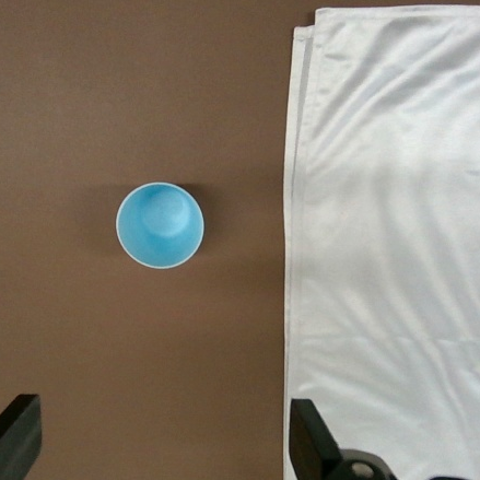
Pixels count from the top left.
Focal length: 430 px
Pulling the cloth near (411, 172) toward the side edge of the photo it's closest to: left or right? Format: JSON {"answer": "right"}
Suppose the blue cup gets bumped leftward in the photo. Does that move it toward the centre? Format: JSON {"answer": "no"}
